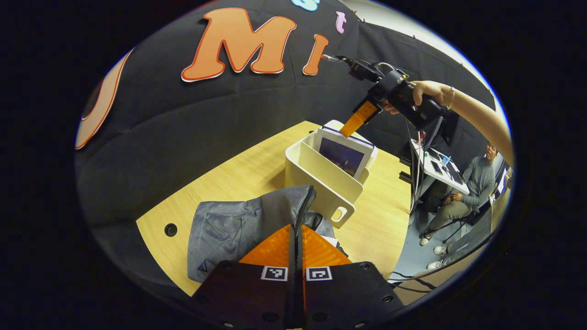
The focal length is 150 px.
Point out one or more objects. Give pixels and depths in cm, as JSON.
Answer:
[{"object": "schoolbag", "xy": [229, 229], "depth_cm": 34.0}]

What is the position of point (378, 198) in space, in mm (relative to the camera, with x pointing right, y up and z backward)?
(343, -141, -510)

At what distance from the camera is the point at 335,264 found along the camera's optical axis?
0.073m

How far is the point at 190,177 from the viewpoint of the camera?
46.4cm

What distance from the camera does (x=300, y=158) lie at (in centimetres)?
45.4

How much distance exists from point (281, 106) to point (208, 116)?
37.8 cm

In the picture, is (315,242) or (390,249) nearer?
(315,242)

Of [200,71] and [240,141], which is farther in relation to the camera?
[240,141]

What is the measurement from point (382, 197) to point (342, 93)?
104.9 cm

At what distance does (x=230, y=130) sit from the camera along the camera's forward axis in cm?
49.8

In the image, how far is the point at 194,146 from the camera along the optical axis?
0.400m

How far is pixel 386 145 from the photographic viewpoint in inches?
47.58

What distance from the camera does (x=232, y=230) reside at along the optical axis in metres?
0.339

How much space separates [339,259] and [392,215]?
0.528 m

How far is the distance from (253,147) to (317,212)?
1.531 ft

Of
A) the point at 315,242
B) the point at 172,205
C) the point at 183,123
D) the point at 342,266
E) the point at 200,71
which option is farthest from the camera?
the point at 172,205

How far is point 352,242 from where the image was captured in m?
0.364

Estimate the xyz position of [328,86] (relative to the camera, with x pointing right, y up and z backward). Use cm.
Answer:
(24.8, 64.5, -86.1)
